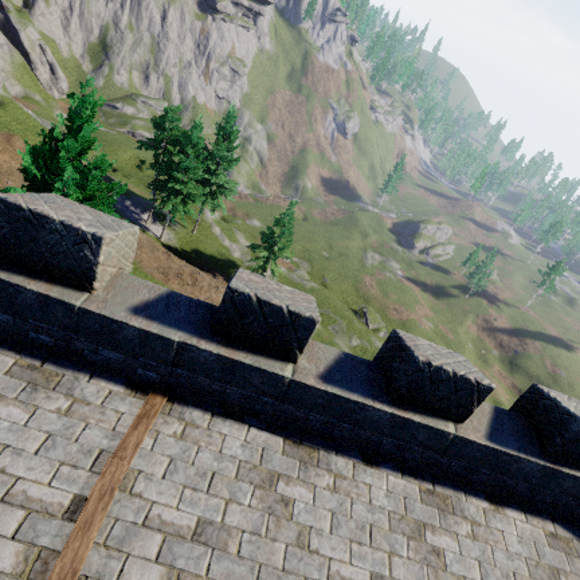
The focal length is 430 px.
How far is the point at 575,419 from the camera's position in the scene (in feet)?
21.2

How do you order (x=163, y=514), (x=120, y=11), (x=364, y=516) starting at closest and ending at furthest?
(x=163, y=514)
(x=364, y=516)
(x=120, y=11)

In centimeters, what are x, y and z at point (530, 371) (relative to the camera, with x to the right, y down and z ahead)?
(3906, 1294, 6704)

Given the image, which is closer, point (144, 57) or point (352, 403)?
point (352, 403)

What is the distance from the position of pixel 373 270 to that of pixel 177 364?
66038 mm

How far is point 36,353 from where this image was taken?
6.47 meters

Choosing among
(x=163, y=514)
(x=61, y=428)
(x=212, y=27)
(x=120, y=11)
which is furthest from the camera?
(x=212, y=27)

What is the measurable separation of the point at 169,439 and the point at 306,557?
7.51 feet

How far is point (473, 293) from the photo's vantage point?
3027 inches

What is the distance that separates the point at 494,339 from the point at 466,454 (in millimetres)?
73209

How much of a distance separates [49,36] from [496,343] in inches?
3356

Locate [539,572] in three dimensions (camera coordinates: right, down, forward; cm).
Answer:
(376, 421, 648)

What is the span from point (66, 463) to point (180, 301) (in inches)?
94.2

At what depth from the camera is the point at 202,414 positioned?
659cm

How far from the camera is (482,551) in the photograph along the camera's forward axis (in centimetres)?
642

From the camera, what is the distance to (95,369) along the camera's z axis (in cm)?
660

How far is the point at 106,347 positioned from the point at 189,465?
197 centimetres

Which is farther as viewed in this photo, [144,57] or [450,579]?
[144,57]

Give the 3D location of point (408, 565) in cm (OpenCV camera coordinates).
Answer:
(161, 363, 591)

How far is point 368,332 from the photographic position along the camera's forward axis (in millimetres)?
52568

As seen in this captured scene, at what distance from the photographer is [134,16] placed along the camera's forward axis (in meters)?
70.3

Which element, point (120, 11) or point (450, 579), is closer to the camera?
point (450, 579)

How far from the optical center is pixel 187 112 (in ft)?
249
